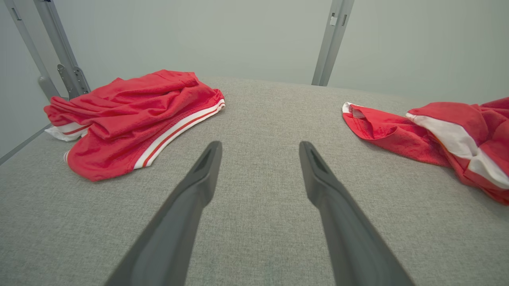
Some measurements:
Q1. Does the width of the garment seen at (x=138, y=111) exceed 10 cm?
A1. Yes

Q2. Estimate the distance from the camera to the garment seen at (x=138, y=111). I need it in centimeters. Just the number.
A2. 22.8

